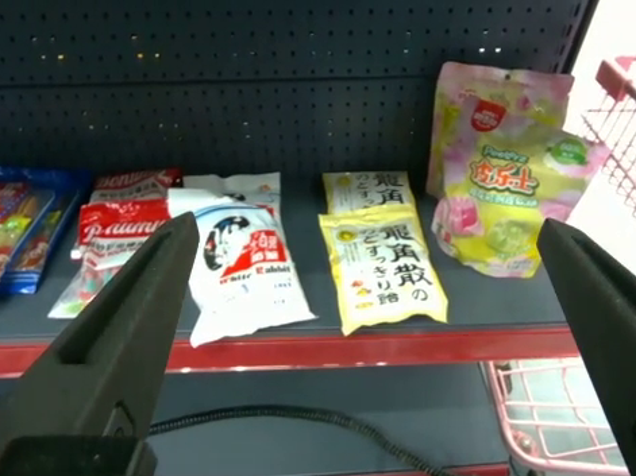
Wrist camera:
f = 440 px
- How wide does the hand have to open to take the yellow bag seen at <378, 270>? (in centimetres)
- 12.0 centimetres
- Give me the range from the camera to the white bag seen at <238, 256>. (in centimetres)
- 51.1 centimetres
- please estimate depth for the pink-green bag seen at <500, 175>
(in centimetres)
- 49.9 centimetres
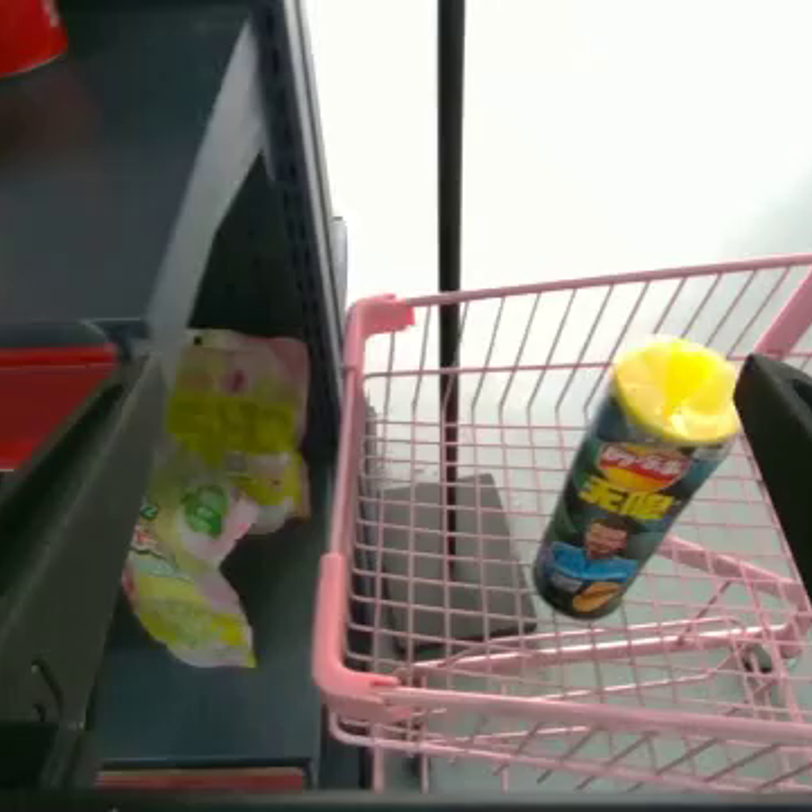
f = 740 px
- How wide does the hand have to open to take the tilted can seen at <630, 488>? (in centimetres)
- 6.7 centimetres
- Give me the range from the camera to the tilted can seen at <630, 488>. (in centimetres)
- 40.7 centimetres
